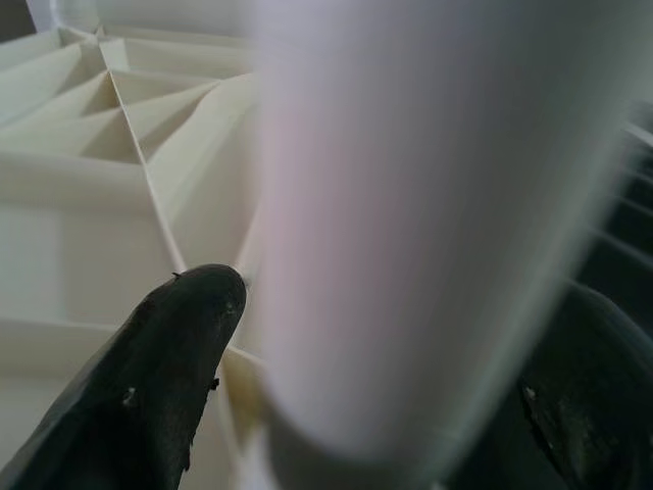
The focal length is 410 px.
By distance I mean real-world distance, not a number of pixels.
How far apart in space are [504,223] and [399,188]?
0.017 metres

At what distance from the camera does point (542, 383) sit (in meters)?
0.069

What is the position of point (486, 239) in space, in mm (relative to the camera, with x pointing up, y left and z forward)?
(0, -23, 58)

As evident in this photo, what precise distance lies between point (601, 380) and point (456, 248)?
1.28 inches

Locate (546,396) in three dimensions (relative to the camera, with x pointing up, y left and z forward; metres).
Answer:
(-0.026, -0.037, 0.069)

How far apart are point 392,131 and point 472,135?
0.40 inches

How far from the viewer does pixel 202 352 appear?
0.073 m

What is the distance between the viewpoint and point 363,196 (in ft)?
0.190

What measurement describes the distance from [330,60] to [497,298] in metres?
0.044

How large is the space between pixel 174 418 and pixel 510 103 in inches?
2.52

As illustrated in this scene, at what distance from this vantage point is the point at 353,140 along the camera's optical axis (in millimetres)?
58

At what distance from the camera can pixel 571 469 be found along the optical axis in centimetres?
6.4

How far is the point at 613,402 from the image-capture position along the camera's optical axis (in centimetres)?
6.3

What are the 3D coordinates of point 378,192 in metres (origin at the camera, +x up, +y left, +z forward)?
(0.007, -0.007, 0.056)

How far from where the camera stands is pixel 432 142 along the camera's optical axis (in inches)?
2.06

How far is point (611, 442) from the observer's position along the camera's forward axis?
62 millimetres

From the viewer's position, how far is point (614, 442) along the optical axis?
6.2cm
